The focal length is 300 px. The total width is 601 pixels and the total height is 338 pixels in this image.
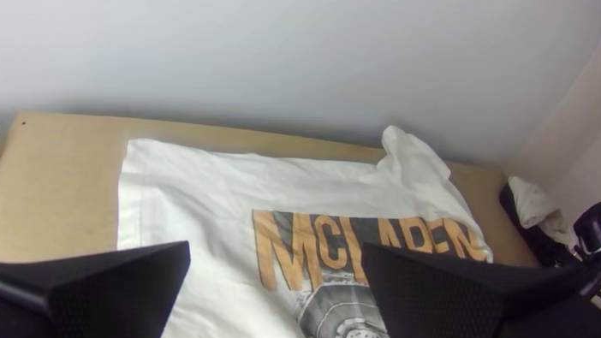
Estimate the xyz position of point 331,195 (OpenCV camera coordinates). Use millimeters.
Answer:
(46, 38, 428)

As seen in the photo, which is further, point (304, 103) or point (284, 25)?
point (304, 103)

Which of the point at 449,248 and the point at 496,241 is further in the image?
the point at 496,241

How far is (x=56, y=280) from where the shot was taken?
40 millimetres

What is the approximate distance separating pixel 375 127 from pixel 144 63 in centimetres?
51.0

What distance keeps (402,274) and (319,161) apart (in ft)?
1.261

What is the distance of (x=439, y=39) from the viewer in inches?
20.32

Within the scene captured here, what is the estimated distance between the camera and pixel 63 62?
370 mm

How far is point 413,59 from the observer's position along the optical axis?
1.790ft

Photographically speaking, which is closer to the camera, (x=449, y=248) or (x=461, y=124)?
(x=449, y=248)

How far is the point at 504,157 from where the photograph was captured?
96.6 cm

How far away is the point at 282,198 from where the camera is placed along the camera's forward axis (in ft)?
1.279

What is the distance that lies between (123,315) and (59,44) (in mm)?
529

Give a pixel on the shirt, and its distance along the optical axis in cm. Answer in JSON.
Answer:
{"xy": [202, 186], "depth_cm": 35.5}

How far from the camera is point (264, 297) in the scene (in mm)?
284

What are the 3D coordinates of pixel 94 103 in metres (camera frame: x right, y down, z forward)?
(-0.385, -0.128, 0.449)

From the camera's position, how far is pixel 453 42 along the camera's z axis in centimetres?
52.6

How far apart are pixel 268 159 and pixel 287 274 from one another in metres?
0.169
